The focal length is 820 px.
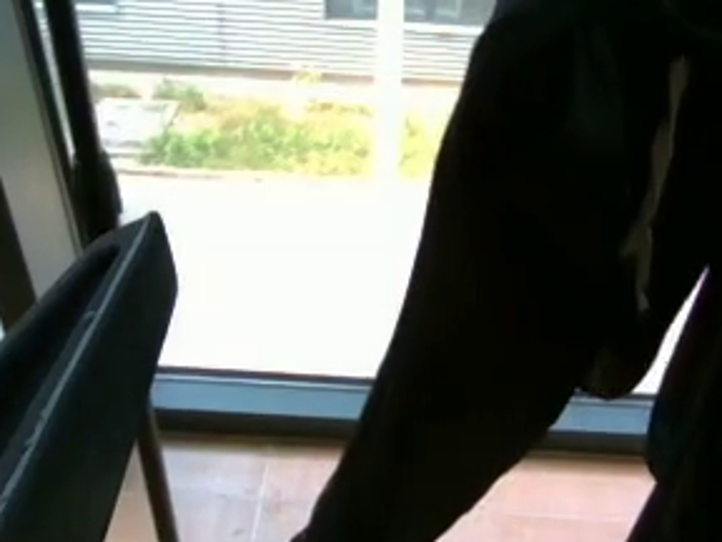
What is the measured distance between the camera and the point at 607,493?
1.415 metres

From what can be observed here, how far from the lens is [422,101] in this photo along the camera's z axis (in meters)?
1.153

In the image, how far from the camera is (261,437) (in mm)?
1497

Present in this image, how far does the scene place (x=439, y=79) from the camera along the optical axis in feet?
3.697

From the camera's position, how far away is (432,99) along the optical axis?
114.9 cm

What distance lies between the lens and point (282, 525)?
4.449ft

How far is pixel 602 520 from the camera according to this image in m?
1.368

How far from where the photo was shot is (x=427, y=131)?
46.61 inches

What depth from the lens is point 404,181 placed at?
4.100 feet
